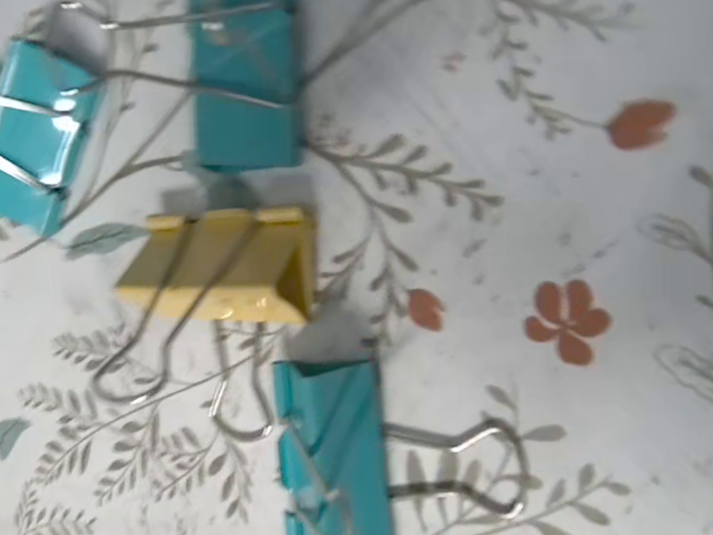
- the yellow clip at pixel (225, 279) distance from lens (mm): 158
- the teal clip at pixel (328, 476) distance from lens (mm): 152
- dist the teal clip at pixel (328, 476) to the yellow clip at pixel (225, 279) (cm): 5.0
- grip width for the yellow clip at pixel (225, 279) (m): 0.030
